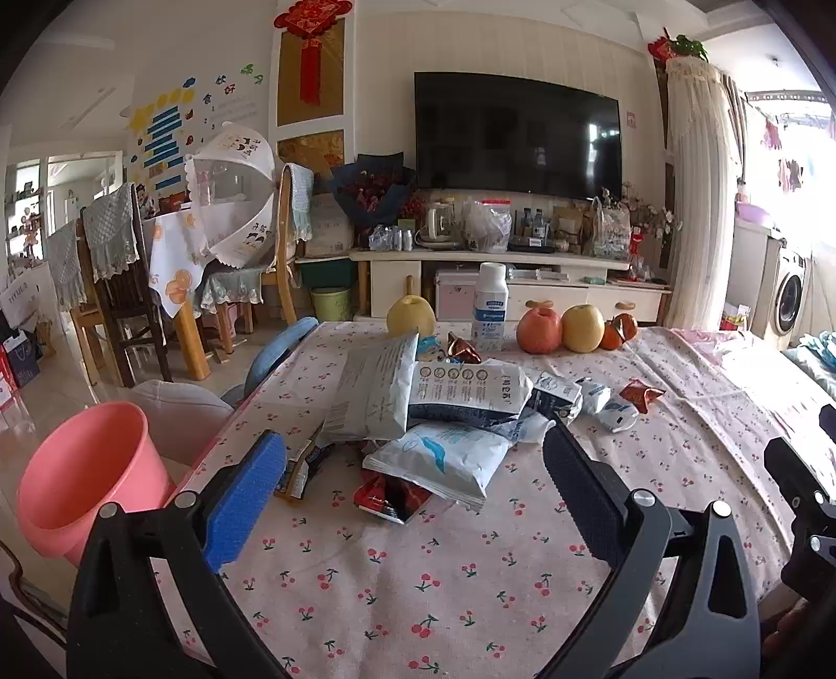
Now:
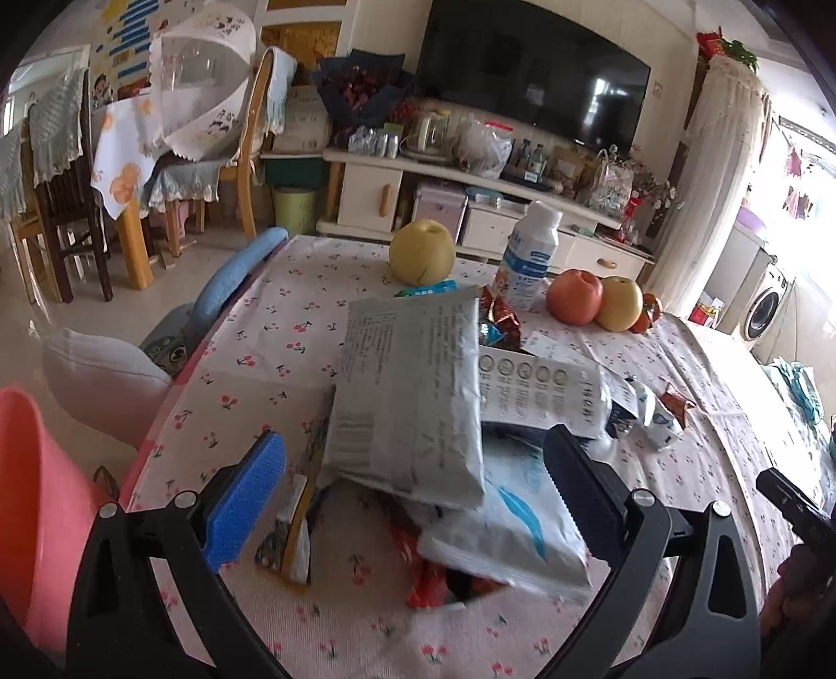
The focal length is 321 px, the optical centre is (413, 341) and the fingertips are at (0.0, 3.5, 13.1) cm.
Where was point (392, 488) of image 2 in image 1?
[355, 437]
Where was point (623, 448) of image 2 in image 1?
[569, 431]
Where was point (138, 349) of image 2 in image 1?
[211, 391]
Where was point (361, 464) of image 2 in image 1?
[339, 427]
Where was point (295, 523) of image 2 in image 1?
[299, 461]
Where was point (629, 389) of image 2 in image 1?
[574, 386]
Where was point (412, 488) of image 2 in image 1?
[366, 435]
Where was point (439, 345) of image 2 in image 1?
[388, 361]
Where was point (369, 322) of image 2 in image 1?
[356, 359]
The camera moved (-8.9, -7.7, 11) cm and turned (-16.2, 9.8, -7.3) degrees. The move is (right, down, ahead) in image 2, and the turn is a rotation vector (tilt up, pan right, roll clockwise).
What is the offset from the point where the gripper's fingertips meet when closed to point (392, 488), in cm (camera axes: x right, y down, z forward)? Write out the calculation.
Match in image 1: (355, 437)
Lens distortion: small
Without the rotation = (355, 437) rotated by (16.2, -9.8, 7.3) degrees = (293, 334)
Disparity in y = 334 - 488 = -154 px
Pixels from centre = 334 - 341 = -7 px
Depth = (focal length * move down - pixels from centre * move ahead) / disparity = (321 * (-7.7) - (-7) * 11) / (-154) = (-2471.7 - (-77)) / (-154) = -2394.7 / (-154) = 15.5 cm
Right of the camera ~ -1.1 cm
Down from the camera ~ 7.7 cm
From the fingertips = (right, down, depth) - fingertips = (-1.1, 7.7, 15.5) - (0.0, 3.5, 13.1) = (-1.1, 4.2, 2.4) cm
Would closing now pinch that exact spot? no
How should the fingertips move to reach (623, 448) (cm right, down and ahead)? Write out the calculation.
Match in image 1: (569, 431)
Lens distortion: too large to triangulate
Estimated depth ~ 24.2 cm
Right of the camera ~ 19.7 cm
Down from the camera ~ 10.1 cm
From the fingertips = (right, down, depth) - fingertips = (19.7, 10.1, 24.2) - (0.0, 3.5, 13.1) = (19.7, 6.6, 11.1) cm
Would closing now pinch that exact spot? no
